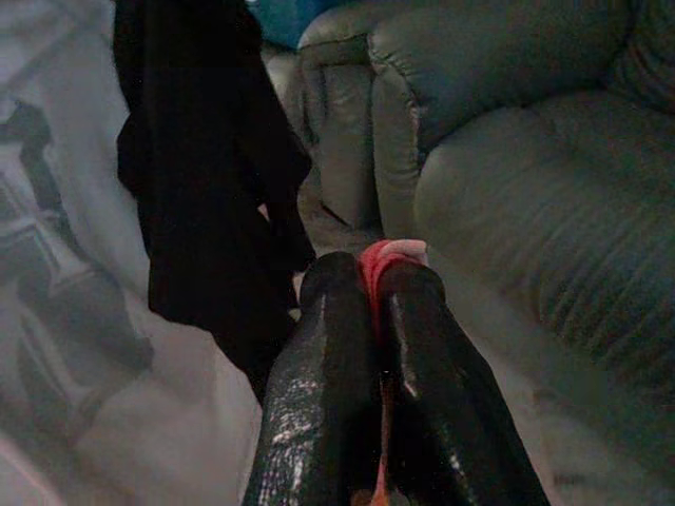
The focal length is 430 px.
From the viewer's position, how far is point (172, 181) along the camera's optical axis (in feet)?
0.966

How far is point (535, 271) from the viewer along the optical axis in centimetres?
55.8

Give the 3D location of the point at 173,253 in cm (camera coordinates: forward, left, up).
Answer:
(30.4, 11.8, 0.2)

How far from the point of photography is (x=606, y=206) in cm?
52.5

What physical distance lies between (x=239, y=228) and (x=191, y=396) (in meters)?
0.282

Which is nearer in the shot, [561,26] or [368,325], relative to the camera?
[368,325]

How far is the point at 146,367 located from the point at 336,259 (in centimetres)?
41.8

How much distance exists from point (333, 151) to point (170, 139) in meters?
0.707

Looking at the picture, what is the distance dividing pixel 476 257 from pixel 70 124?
525 millimetres

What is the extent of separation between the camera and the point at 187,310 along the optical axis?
321 mm

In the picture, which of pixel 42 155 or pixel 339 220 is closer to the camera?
pixel 42 155

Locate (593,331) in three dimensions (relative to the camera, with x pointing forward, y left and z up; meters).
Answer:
(0.523, -0.312, -0.093)

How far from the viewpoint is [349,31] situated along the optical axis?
2.499 ft

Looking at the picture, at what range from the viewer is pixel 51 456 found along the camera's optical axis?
1.072ft

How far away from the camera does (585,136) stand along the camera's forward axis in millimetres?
684

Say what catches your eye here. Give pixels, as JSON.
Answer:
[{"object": "pink hanger", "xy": [391, 253]}]

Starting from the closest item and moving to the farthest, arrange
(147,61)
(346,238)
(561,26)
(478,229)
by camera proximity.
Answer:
1. (147,61)
2. (478,229)
3. (561,26)
4. (346,238)

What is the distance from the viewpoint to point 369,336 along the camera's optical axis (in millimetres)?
67
